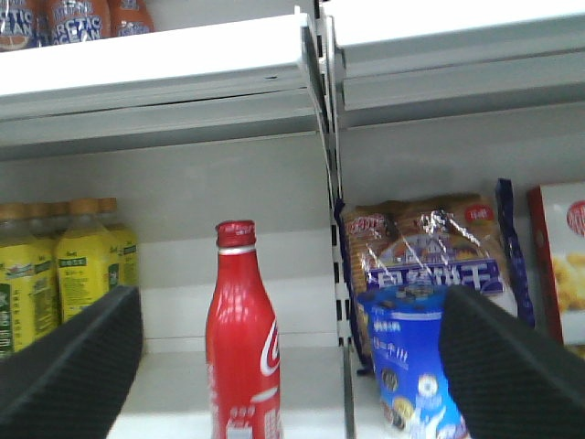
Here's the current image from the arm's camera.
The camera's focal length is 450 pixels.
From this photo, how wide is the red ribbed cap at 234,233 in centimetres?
2.6
